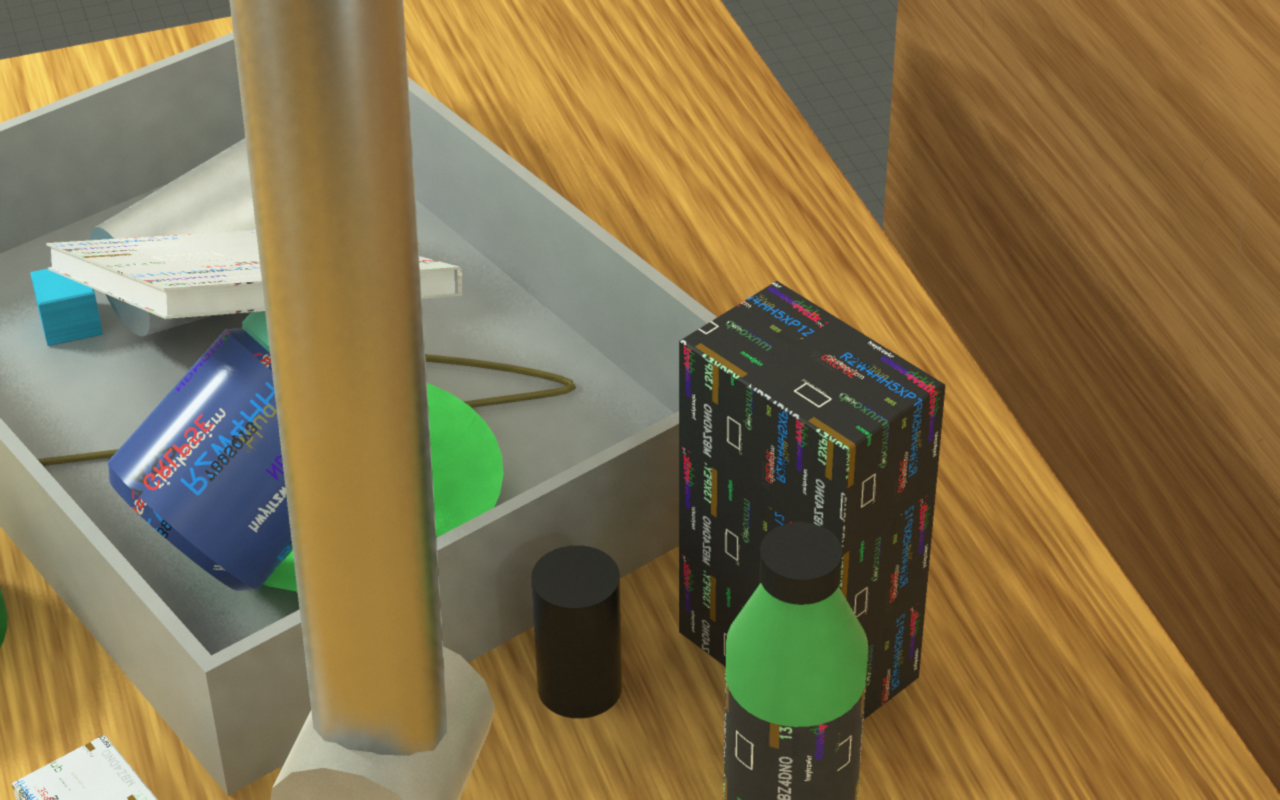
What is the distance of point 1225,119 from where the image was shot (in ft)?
4.203

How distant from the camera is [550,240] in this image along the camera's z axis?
123.9cm

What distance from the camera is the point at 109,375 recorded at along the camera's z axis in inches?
48.67

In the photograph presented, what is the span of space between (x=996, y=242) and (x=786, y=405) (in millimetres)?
672

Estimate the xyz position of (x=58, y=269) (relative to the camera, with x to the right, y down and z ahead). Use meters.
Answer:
(-0.272, -0.061, 1.165)

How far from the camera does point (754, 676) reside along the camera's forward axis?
0.924 m

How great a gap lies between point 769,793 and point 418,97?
19.03 inches

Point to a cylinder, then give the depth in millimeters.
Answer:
(577,631), 1030 millimeters

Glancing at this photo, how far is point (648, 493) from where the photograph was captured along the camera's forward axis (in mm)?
1108

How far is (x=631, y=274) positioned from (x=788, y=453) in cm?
23.8

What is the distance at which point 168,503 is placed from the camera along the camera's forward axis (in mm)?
1033

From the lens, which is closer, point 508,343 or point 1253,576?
point 508,343

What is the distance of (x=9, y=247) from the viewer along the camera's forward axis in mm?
1314

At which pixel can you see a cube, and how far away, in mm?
(65,308), 1242 mm

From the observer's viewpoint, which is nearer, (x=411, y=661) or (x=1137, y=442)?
(x=411, y=661)

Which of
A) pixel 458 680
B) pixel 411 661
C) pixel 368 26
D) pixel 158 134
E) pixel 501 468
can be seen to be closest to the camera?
pixel 368 26

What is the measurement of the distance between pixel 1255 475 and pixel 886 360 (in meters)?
0.430

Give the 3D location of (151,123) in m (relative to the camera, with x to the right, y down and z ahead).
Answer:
(-0.261, -0.148, 1.330)

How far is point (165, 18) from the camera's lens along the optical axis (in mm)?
2782
